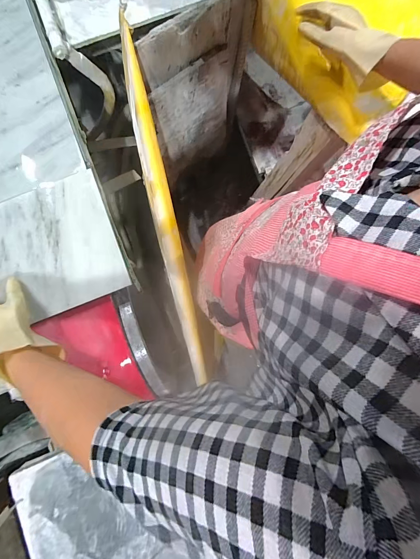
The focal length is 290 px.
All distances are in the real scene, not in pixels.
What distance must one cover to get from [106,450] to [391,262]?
230 mm

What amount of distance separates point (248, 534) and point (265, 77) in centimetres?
116.6

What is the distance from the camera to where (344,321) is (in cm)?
17.3

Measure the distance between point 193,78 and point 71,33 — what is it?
0.973 feet

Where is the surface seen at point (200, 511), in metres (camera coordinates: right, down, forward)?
(-0.007, 0.120, 0.178)

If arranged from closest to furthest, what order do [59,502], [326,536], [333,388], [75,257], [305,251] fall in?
1. [326,536]
2. [333,388]
3. [305,251]
4. [75,257]
5. [59,502]

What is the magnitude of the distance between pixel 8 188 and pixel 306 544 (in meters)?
0.537

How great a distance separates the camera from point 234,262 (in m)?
0.422

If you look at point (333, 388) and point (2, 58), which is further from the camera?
point (2, 58)

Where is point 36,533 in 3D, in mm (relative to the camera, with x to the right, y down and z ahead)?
(-292, 412, 529)

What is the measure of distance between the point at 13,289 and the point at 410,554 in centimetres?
44.6

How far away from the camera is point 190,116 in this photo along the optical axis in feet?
2.633

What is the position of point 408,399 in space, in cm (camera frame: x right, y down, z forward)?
(7.6, 4.5, 13.4)

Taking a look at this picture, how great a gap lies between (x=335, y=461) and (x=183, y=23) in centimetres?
75.1

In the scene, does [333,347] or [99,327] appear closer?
[333,347]

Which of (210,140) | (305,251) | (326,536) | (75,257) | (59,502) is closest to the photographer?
(326,536)

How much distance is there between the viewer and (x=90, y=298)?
1.414ft

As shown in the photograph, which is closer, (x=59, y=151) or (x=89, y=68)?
(x=59, y=151)

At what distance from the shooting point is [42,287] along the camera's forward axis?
425 millimetres

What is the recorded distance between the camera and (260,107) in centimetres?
97.7

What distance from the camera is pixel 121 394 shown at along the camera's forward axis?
29.2 centimetres

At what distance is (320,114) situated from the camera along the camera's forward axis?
56.2 cm

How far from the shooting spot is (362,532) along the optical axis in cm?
12.4
